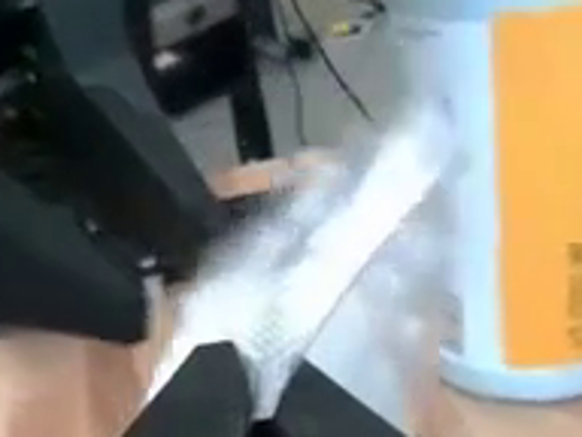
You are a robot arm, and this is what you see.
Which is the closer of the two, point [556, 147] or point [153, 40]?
point [153, 40]
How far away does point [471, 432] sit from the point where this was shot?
47.0 cm
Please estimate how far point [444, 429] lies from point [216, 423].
40.5 cm
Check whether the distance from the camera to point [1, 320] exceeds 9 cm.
yes
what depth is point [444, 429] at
47.2 cm
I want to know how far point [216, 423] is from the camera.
8.2 cm
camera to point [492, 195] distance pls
44.0 cm
